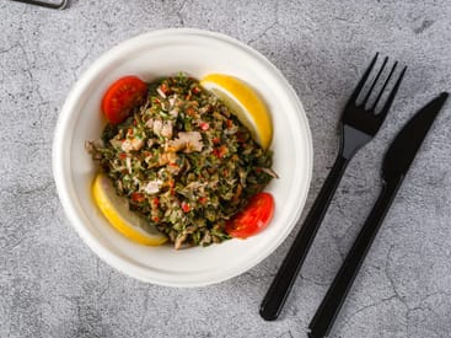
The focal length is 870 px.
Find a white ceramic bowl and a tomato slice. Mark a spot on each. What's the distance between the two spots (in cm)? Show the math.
White ceramic bowl: at (198, 65), depth ~ 54.5 cm
Tomato slice: at (252, 216), depth ~ 53.4 cm
Difference in the image plane ~ 9.9 cm
Depth difference = 54.5 - 53.4 = 1.1 cm
Distance = sqrt(difference in the image plane**2 + depth difference**2) = sqrt(9.9**2 + 1.1**2) = 10.0 cm
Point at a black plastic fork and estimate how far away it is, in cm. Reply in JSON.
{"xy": [352, 141], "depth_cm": 58.9}
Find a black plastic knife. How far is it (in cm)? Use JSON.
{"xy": [377, 213], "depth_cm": 58.7}
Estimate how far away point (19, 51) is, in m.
0.598
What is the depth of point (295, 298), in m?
0.600
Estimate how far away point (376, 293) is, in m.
0.602
